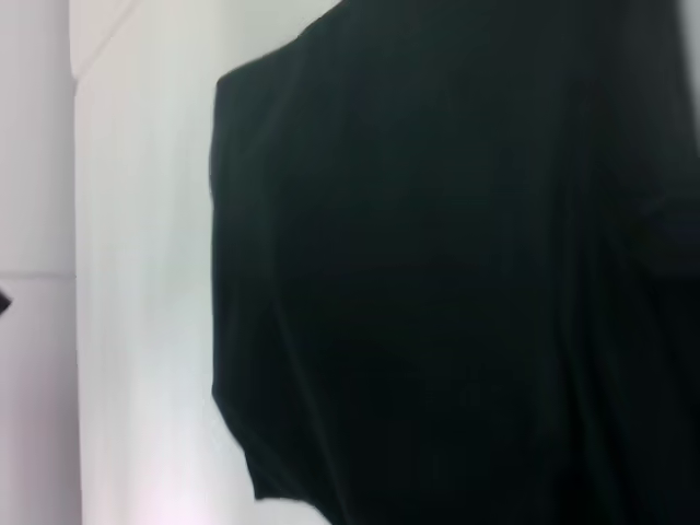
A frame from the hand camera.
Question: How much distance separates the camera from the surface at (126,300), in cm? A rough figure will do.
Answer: ~63 centimetres.

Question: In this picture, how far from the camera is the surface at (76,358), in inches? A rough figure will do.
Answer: ~33 inches.

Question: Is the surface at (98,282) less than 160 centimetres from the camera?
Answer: Yes.

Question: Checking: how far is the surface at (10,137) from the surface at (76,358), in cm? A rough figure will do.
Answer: ~28 centimetres.

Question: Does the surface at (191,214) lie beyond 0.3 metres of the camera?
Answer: Yes.

